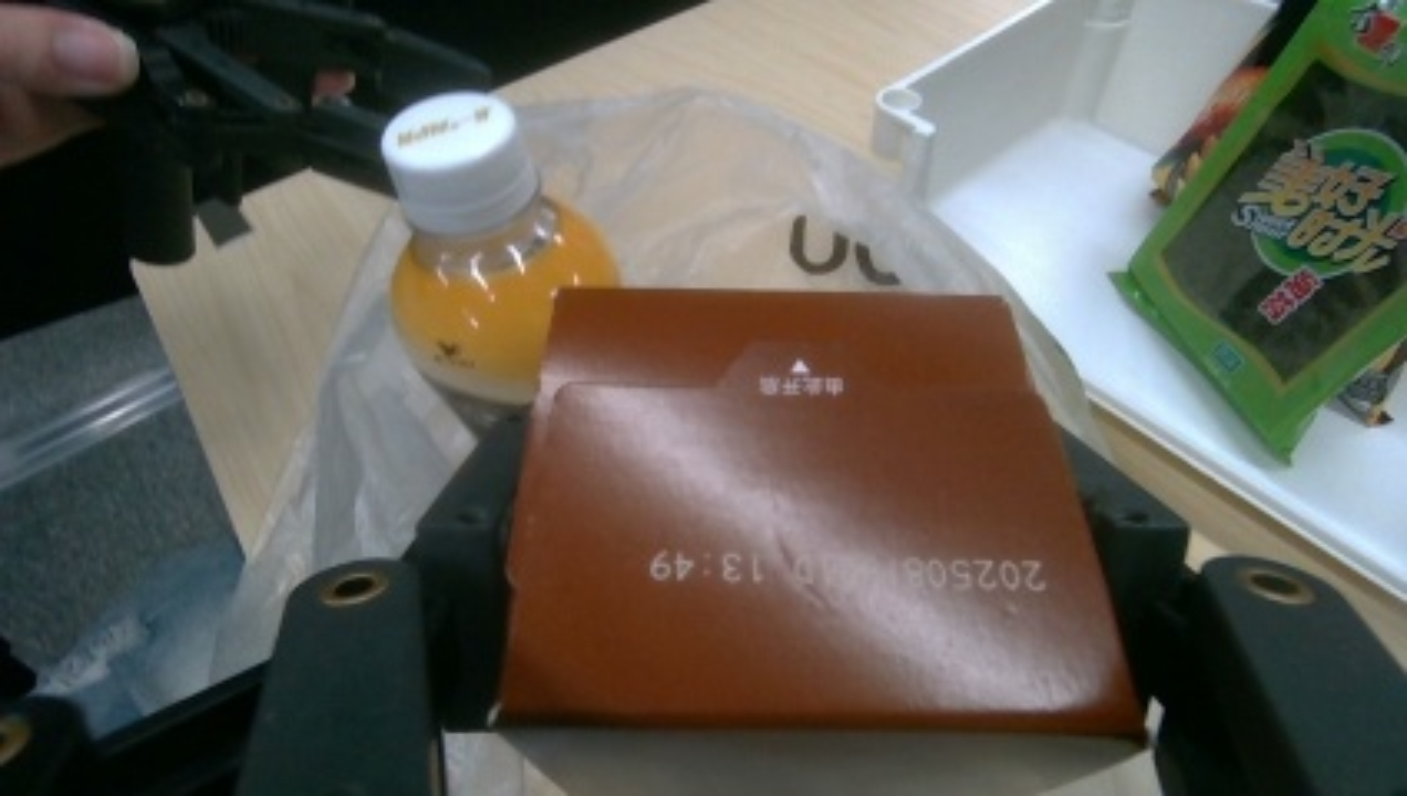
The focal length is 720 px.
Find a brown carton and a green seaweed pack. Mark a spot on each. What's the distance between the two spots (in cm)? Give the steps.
Brown carton: at (798, 548), depth ≈ 7.1 cm
Green seaweed pack: at (1312, 213), depth ≈ 25.5 cm
Offset across the image ≈ 22.3 cm
Depth offset = 25.5 − 7.1 = 18.4 cm
Distance = √(offset across the image² + depth offset²) = √(22.3² + 18.4²) = 28.9 cm
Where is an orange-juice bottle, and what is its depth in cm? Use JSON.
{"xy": [482, 283], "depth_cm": 16.8}
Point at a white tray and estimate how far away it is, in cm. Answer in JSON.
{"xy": [997, 184], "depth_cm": 38.7}
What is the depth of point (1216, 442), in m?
0.28
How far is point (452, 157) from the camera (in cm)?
14.9
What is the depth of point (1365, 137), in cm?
24.0
